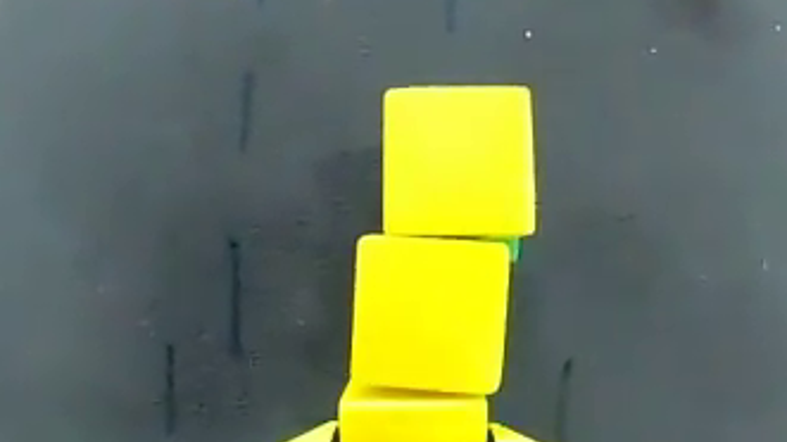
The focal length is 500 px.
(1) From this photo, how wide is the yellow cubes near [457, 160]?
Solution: ~0.030 m
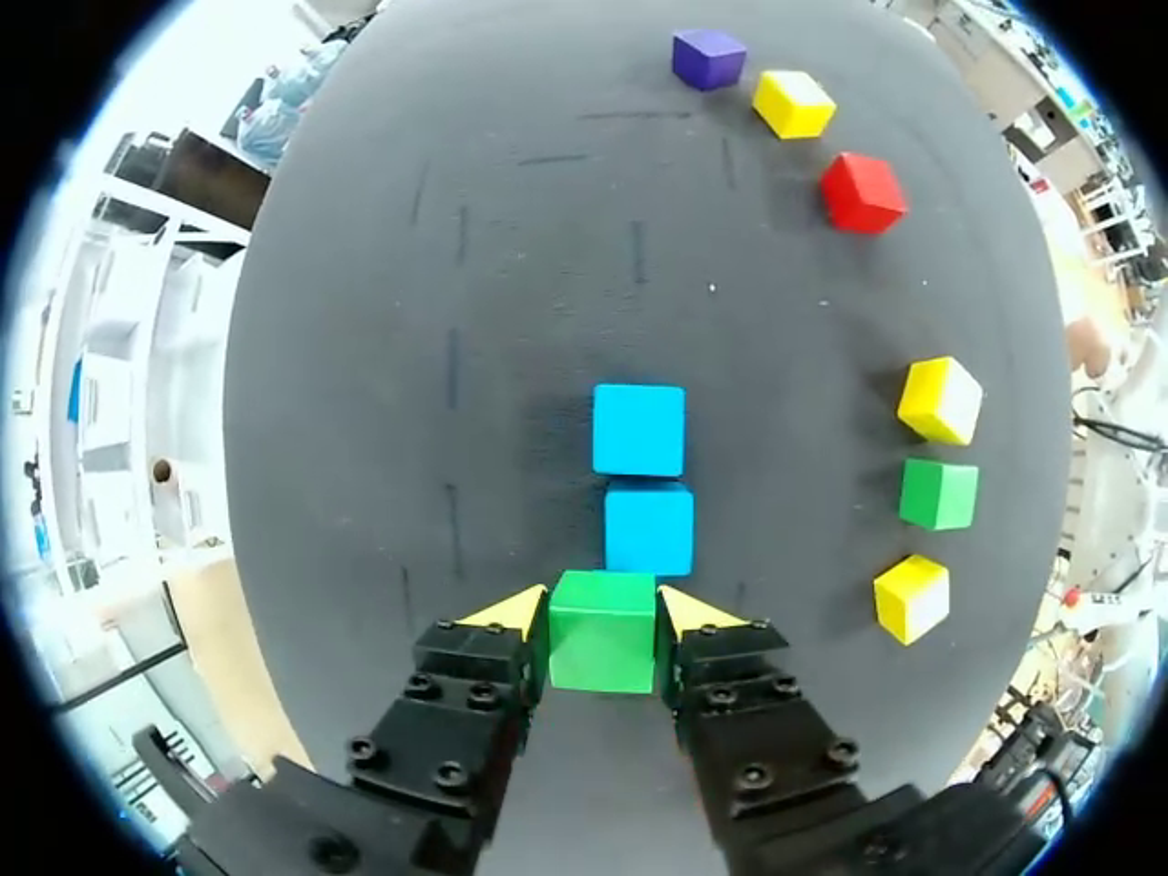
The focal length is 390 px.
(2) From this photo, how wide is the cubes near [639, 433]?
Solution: ~0.031 m
